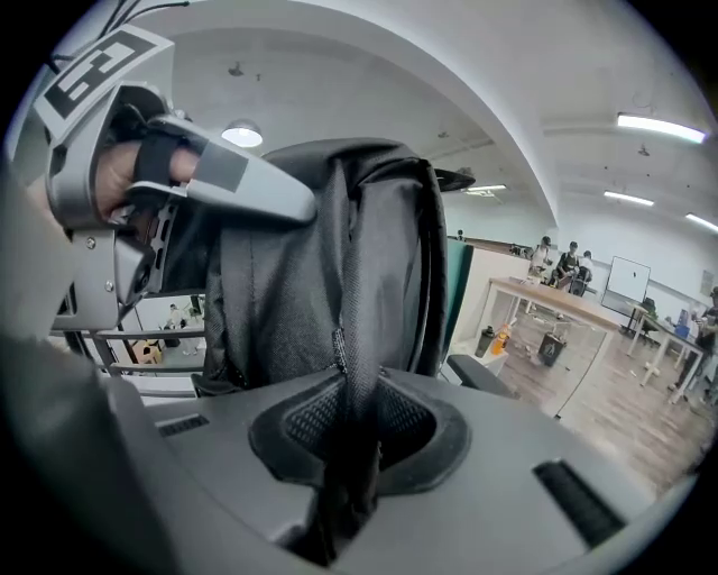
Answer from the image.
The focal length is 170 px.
Measured from the camera, point column 496, row 264 is 44 inches away.
Measured from the camera, point column 447, row 210 is 209 inches away.
The camera sees point column 331, row 162 at a depth of 4 inches.
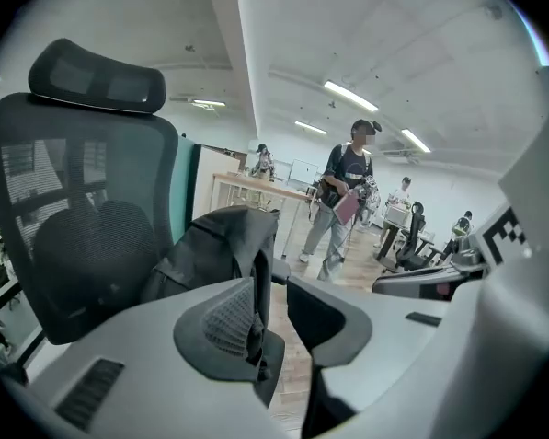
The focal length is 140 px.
Measured from the camera, point column 207, row 88 is 119 inches away.
Measured from the camera, point column 338, row 172 is 43 inches away.
The camera sees point column 358, row 257 at a depth of 86 inches.
